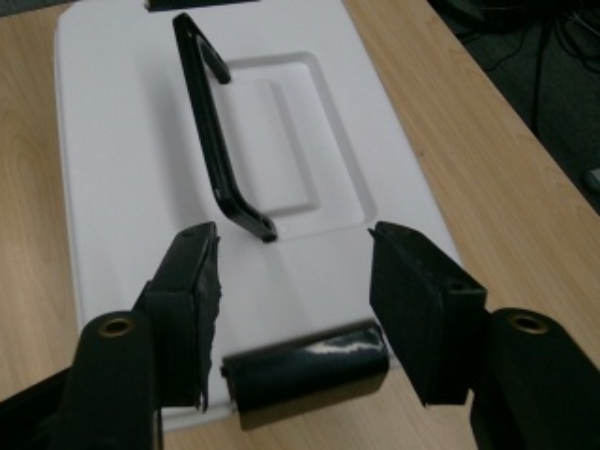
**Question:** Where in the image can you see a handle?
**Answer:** (216, 141)

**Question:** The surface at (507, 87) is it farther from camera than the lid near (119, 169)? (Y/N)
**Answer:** Y

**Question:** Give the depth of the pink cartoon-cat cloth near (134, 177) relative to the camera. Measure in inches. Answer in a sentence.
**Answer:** I can't see the pink cartoon-cat cloth here.

